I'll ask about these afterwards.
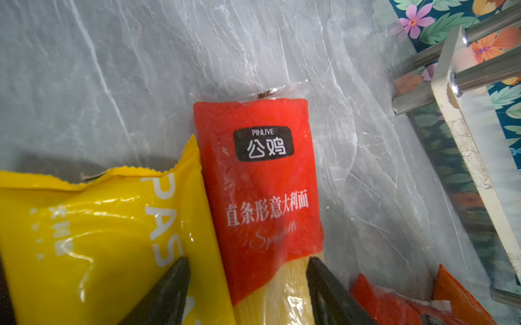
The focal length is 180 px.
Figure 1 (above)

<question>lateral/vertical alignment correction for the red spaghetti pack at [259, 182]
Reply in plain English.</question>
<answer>In the wrist camera view, aligning the jaws with the red spaghetti pack at [259, 182] takes a move of 0.5 centimetres right and 2.7 centimetres up.</answer>
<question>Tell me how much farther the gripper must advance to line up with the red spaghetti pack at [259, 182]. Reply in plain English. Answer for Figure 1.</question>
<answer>Measured along the approach axis, the fingertips are short of the red spaghetti pack at [259, 182] by 3.4 centimetres.</answer>
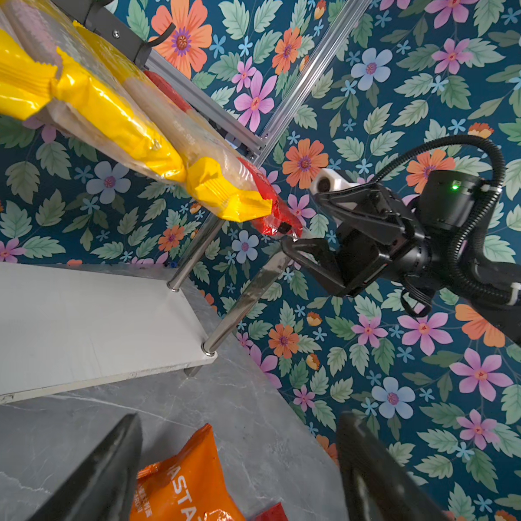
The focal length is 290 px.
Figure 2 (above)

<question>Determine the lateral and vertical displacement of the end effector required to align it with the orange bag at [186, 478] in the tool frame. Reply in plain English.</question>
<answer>For the TCP to aim directly at the orange bag at [186, 478], the required in-plane correction is 7.2 centimetres left and 29.2 centimetres down.</answer>
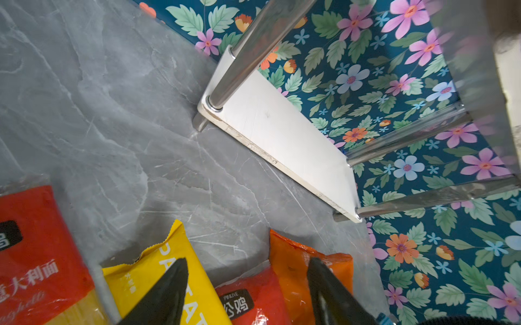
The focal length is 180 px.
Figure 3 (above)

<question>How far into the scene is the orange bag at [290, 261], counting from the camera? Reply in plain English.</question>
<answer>The distance from the camera to the orange bag at [290, 261] is 31.4 centimetres.</answer>
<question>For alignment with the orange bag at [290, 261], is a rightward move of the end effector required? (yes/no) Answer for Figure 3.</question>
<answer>yes</answer>
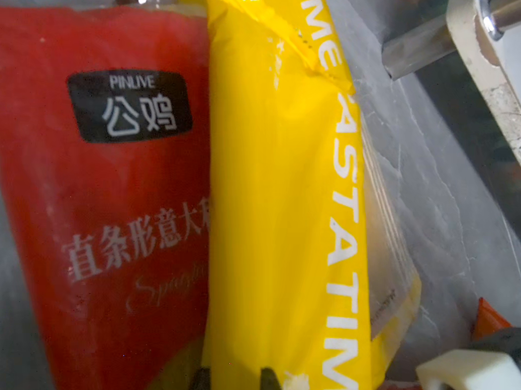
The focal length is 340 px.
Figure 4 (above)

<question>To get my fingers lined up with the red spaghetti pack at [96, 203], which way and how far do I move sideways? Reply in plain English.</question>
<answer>Lining my fingers up with the red spaghetti pack at [96, 203] takes a sideways move of 3.9 centimetres left.</answer>
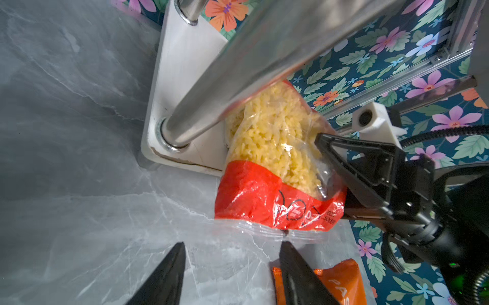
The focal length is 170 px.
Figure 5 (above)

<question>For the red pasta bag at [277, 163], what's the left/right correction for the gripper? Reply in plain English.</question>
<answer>The lateral offset of the red pasta bag at [277, 163] from the gripper fingertips is 3.5 centimetres right.</answer>
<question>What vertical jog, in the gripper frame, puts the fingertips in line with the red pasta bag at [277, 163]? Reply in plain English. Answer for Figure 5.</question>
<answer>According to the wrist camera, the red pasta bag at [277, 163] sits relative to the claw's center line at 1.5 centimetres up.</answer>
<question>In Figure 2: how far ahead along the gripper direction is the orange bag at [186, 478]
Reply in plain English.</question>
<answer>Depth-wise, along the approach, the orange bag at [186, 478] lies in front of the fingers by 14.3 centimetres.</answer>
